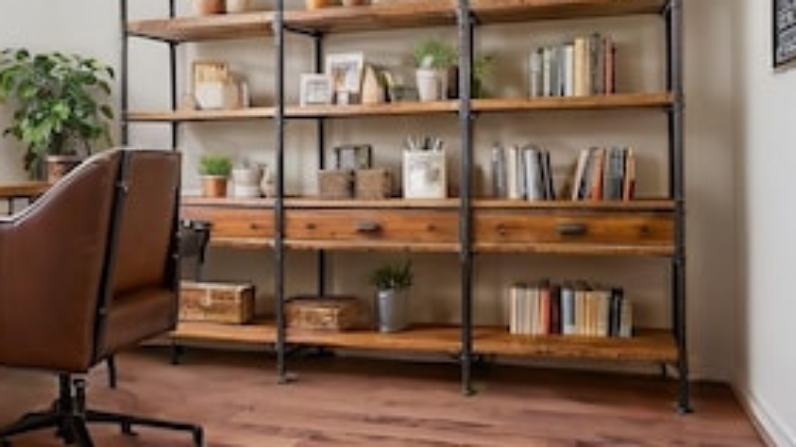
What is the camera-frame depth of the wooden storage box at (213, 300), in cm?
360.9
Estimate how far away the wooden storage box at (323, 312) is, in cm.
347.1
